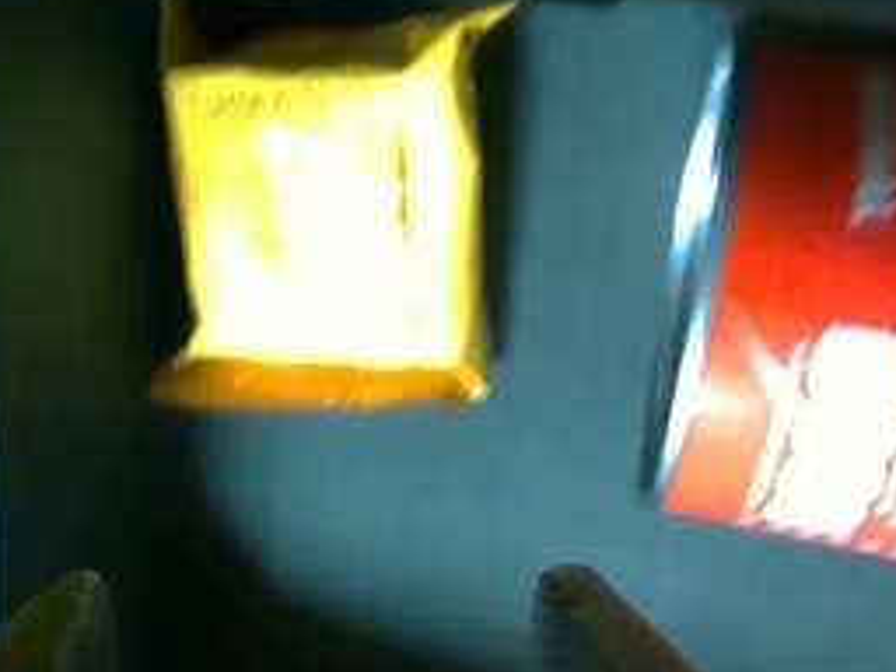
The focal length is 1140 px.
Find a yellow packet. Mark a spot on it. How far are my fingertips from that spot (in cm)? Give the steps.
Where the fingertips would meet: pixel (306, 657), depth ~ 9.5 cm
Yellow packet: pixel (323, 120), depth ~ 17.4 cm
Ahead = object depth - fingertip depth = 17.4 - 9.5 = 7.9 cm
Right of the fingertips ~ 0.3 cm
Down from the fingertips ~ -5.3 cm
Distance = sqrt(ahead**2 + right**2 + down**2) = sqrt(7.9**2 + 0.3**2 + (-5.3)**2) = 9.5 cm
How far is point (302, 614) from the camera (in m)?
0.242
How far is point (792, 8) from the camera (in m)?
0.106
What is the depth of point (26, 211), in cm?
15.6
